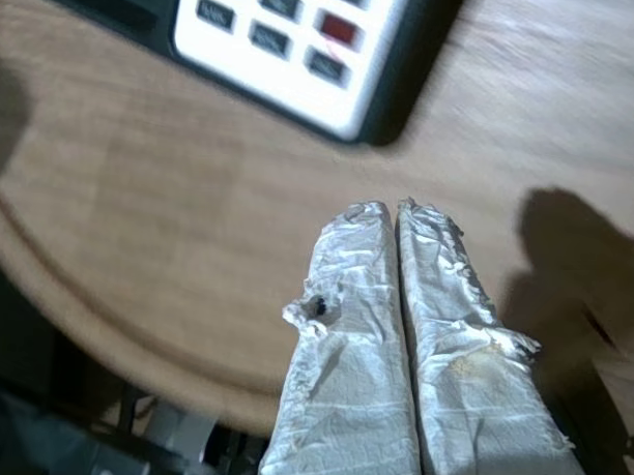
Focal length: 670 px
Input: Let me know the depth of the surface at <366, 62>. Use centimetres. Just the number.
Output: 20.5
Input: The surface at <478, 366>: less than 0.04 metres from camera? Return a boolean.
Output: False
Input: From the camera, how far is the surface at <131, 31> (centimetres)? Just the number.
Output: 23.9
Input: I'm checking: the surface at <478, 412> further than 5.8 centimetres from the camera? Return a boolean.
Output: True
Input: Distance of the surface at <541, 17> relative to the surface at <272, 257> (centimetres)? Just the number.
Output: 12.7
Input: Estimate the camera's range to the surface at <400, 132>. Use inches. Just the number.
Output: 9.2
